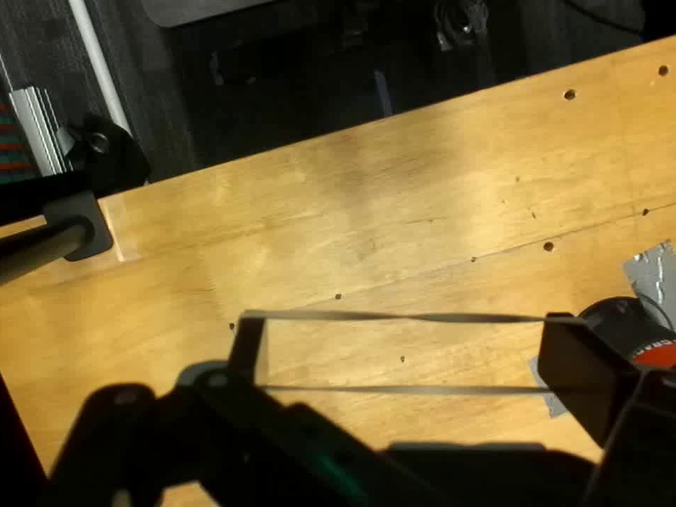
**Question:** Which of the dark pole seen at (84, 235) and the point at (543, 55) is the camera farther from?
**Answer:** the point at (543, 55)

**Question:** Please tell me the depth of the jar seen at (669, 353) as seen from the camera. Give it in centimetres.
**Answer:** roughly 41.9 centimetres

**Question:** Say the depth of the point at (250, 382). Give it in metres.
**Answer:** roughly 0.115 metres

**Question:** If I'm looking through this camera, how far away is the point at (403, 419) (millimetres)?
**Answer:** roughly 509 millimetres

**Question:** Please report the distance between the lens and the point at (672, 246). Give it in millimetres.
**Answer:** roughly 495 millimetres

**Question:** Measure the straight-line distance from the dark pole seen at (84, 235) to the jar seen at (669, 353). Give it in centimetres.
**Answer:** roughly 48.4 centimetres

